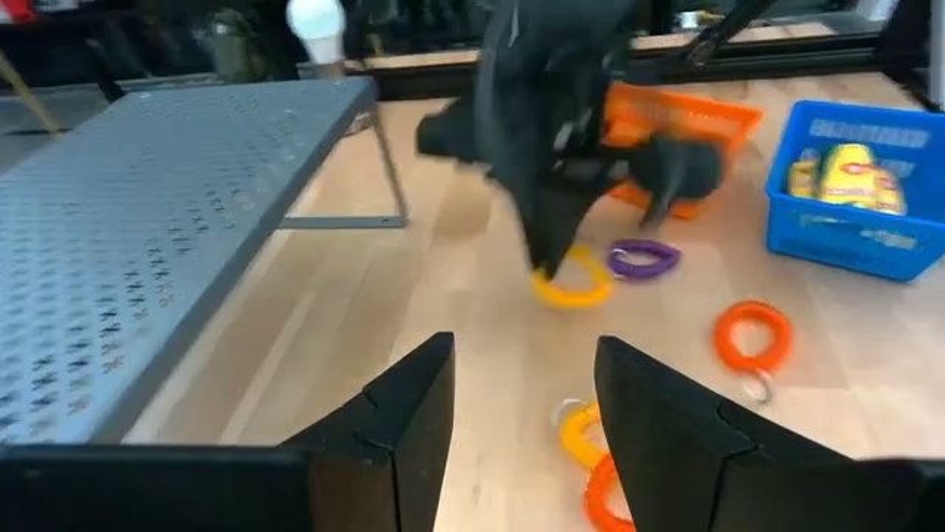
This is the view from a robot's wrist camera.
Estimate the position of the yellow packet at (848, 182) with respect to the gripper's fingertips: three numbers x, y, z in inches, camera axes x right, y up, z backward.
(10.7, 3.4, -9.9)
